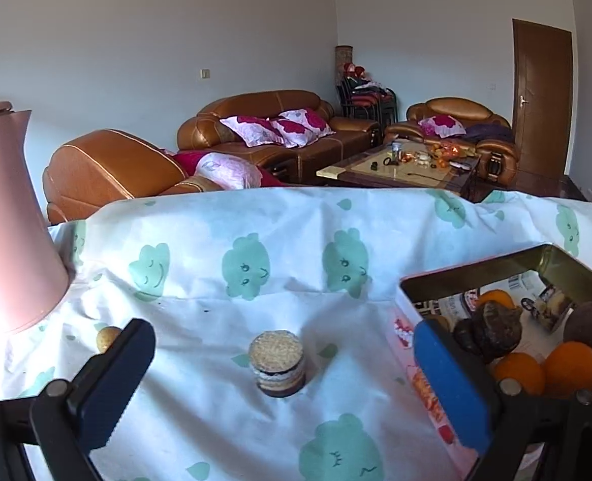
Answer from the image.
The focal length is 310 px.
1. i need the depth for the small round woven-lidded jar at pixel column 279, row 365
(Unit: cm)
16.8 centimeters.
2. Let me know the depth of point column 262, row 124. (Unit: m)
2.342 meters.
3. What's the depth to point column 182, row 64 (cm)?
223.5 centimeters.
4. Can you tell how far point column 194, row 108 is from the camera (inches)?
97.5 inches.
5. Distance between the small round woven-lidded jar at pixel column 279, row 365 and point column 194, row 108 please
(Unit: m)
2.766 meters.
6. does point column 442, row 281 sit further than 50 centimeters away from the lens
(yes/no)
No.
